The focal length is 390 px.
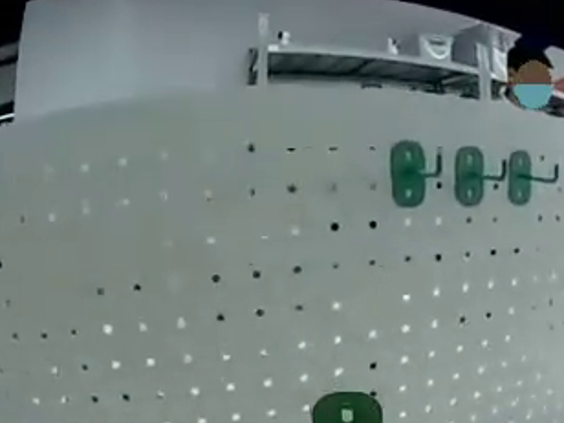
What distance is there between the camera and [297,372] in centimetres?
25.0

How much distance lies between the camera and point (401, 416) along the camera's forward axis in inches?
10.51

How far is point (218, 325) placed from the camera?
0.239 meters

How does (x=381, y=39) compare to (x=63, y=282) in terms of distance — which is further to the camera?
(x=381, y=39)

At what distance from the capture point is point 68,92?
2.338 metres

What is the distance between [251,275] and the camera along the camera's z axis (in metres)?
0.240

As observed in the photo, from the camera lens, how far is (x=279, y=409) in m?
0.250

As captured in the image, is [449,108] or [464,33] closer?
[449,108]

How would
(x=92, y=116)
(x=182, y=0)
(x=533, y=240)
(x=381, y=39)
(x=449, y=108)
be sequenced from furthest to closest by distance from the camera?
1. (x=381, y=39)
2. (x=182, y=0)
3. (x=533, y=240)
4. (x=449, y=108)
5. (x=92, y=116)

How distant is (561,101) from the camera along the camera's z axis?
105.38 inches

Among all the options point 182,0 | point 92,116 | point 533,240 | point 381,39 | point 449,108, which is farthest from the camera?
point 381,39

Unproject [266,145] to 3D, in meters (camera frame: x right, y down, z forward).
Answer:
(-0.010, -0.040, 0.234)

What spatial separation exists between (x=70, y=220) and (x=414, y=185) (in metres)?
0.225

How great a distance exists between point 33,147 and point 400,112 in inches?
9.44

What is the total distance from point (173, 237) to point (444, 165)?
0.185 meters

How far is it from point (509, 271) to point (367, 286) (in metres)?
0.126

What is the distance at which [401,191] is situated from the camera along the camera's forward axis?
0.816 feet

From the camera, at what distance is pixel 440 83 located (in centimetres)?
280.9

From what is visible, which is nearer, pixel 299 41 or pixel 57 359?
pixel 57 359

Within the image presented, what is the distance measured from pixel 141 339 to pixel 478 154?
26.7cm

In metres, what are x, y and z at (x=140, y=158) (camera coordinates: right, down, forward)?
(-0.086, -0.034, 0.224)

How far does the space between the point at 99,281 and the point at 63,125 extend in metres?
0.101

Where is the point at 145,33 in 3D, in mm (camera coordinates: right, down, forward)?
(-1005, -1292, 2466)
